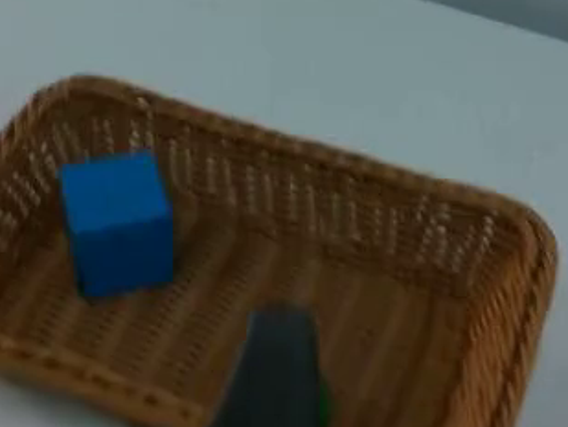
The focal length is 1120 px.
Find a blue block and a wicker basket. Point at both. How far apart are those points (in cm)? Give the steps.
Blue block: pixel (118, 216), depth ≈ 55.2 cm
Wicker basket: pixel (421, 275), depth ≈ 59.1 cm
Gap across the image ≈ 16.0 cm
Depth gap = 59.1 − 55.2 = 3.9 cm
Total distance = √(gap across the image² + depth gap²) = √(16.0² + 3.9²) = 16.5 cm
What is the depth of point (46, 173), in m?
0.632
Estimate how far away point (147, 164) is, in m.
0.582
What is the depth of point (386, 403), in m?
0.533
